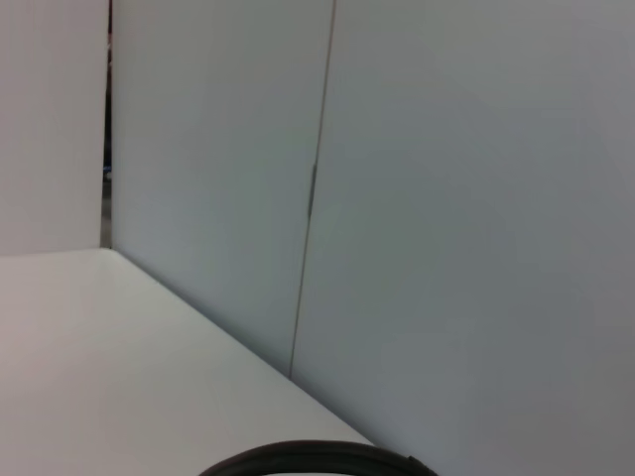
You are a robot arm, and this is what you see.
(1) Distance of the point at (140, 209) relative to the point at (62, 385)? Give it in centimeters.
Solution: 31.2
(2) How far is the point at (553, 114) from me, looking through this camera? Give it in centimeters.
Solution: 35.6
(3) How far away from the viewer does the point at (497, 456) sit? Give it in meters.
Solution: 0.412
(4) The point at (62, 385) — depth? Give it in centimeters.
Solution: 50.2
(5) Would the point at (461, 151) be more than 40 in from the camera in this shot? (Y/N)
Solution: N
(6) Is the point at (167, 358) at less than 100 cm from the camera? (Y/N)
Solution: Y
